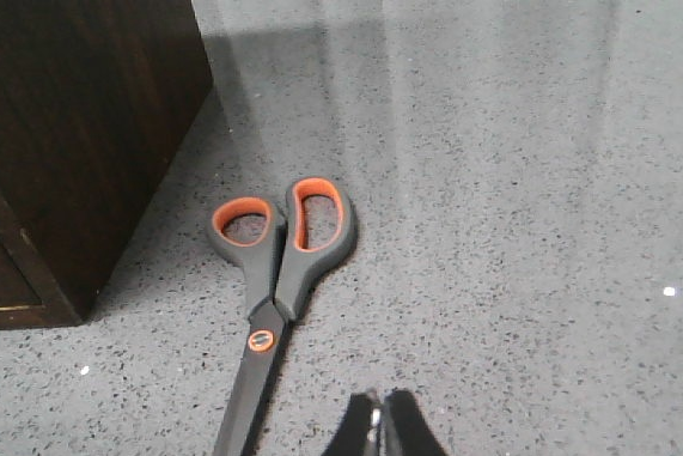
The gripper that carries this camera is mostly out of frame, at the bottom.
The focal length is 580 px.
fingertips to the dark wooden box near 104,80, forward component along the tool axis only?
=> ~21.4 cm
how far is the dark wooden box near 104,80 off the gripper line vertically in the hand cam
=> 5.8 cm up
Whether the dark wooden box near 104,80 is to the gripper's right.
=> nope
